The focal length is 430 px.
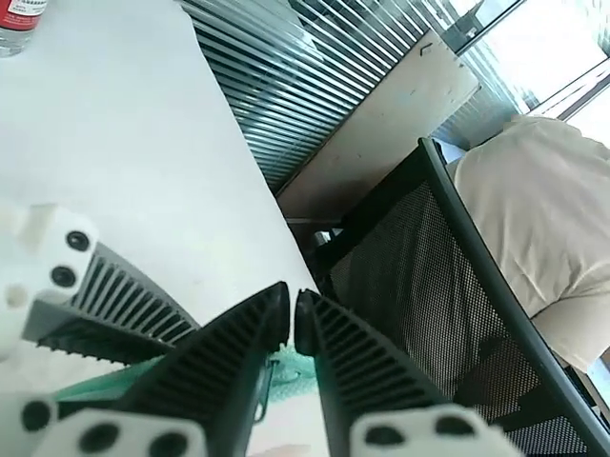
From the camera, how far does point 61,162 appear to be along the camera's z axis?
36.6cm

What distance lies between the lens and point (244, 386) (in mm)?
93

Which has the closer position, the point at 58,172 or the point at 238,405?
the point at 238,405

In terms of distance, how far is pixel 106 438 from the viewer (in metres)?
0.07

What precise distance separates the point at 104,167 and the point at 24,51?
0.13 m

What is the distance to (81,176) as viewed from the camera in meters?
0.37

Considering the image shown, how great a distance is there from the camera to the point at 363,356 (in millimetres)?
96

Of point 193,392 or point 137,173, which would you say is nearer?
point 193,392

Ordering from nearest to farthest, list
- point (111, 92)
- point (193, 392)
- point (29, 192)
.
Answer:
point (193, 392) < point (29, 192) < point (111, 92)

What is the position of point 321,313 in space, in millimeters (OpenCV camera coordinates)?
(6, 24, 114)

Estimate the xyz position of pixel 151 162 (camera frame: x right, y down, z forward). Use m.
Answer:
(-0.152, -0.061, 0.444)

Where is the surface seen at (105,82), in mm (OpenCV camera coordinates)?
(-204, -147, 458)

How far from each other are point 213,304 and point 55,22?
0.34 metres

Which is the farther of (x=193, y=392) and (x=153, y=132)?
(x=153, y=132)

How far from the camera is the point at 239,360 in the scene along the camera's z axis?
0.10 m

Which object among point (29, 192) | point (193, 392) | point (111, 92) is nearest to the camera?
point (193, 392)

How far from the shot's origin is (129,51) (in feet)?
1.69

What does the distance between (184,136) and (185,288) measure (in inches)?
7.91

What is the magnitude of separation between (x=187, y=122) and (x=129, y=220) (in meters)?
0.18

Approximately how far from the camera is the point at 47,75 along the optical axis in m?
0.41

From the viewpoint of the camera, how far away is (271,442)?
0.36 m

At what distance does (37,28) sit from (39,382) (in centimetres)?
34.7

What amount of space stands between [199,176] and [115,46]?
18.3 centimetres
